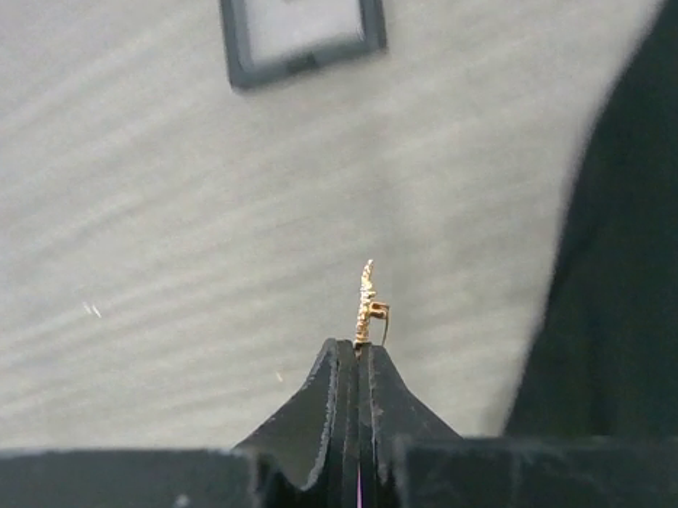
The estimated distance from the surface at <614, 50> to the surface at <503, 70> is 1.5 inches.
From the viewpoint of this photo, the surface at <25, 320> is 12.3 inches away.
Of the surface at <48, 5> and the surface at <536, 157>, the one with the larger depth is the surface at <48, 5>.
